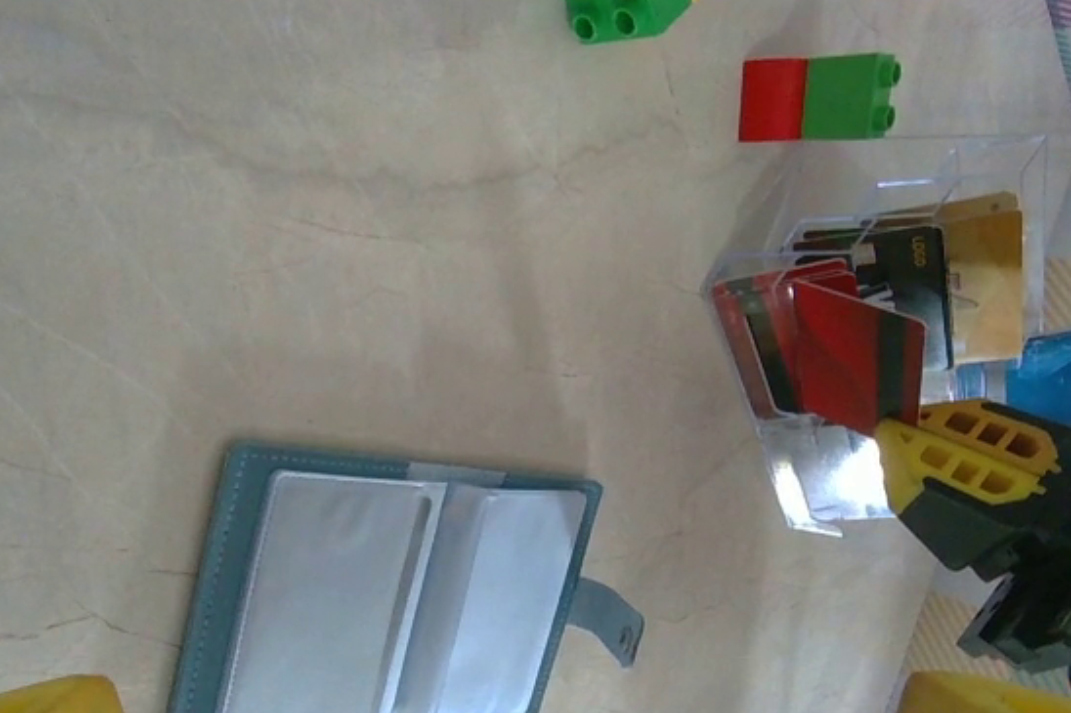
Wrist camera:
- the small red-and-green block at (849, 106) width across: 0.03 m
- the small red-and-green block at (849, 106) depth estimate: 0.30 m
